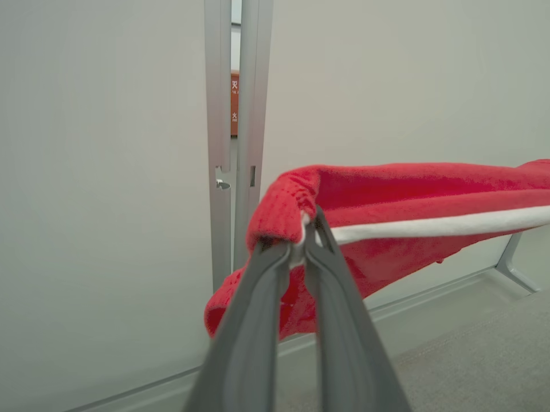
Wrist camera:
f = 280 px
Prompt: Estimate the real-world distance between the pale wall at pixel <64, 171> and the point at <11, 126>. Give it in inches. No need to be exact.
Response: About 3in

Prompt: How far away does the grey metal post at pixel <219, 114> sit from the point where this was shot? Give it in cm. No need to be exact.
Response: About 37cm

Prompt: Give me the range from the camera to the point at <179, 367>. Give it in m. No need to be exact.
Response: About 0.56m

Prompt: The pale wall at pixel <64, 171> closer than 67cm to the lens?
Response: Yes

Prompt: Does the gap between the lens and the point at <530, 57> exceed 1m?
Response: No

